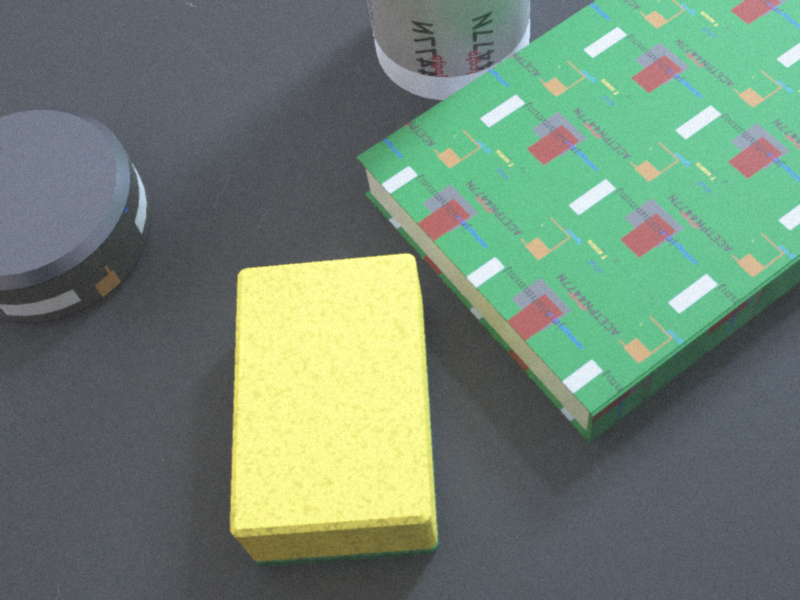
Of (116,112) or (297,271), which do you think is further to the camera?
(116,112)

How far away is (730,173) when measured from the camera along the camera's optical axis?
1.307ft

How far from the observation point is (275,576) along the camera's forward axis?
371 mm

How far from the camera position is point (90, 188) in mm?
414

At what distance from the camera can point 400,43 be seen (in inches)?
17.29

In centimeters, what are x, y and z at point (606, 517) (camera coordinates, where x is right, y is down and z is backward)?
(7.1, 7.4, -36.9)

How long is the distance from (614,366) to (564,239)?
0.174 ft

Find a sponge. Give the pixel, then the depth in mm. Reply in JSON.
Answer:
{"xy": [332, 413], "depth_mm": 355}

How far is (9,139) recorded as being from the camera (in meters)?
0.429

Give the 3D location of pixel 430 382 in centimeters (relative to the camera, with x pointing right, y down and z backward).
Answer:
(1.1, 3.1, -39.9)

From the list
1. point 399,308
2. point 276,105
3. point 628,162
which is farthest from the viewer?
point 276,105

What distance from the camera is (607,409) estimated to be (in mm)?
365

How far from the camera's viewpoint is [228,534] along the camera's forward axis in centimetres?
37.9

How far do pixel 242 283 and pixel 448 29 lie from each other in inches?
5.17

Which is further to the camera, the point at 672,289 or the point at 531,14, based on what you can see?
the point at 531,14

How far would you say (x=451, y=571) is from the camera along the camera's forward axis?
0.365 m

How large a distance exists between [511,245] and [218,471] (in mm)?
134

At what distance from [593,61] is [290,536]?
0.221 meters
